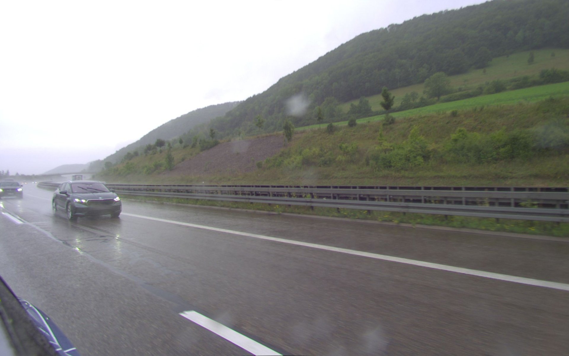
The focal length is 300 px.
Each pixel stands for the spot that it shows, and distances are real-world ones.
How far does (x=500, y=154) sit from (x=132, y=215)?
32.4 metres

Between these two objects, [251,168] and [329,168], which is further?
[251,168]

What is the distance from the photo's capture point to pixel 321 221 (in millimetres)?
12081

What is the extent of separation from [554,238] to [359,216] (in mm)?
5341

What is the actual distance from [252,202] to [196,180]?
2032 inches

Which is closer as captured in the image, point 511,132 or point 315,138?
point 511,132

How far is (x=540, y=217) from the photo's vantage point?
7.62 m

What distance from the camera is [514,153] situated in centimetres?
2795

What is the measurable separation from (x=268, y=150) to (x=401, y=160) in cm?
3461

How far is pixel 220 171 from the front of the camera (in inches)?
2495

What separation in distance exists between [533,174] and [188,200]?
92.2 ft

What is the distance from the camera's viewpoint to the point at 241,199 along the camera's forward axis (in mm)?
15676

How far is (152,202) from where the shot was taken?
74.1ft

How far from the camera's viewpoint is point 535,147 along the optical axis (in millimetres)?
28546

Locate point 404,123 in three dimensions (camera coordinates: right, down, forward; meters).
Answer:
(20.07, -8.33, 47.68)

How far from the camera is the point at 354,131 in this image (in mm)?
52345

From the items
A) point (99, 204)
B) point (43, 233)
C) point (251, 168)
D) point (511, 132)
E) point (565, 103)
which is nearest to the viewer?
point (43, 233)

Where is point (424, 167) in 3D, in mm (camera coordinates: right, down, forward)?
(15795, -1011, 32363)

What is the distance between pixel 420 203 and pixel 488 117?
3522 centimetres

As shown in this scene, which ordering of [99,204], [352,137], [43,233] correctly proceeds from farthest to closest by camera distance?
[352,137] > [99,204] > [43,233]

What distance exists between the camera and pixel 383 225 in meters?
10.3

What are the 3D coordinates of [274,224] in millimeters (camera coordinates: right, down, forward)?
(-240, 2163, 13920)

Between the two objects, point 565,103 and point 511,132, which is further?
point 565,103
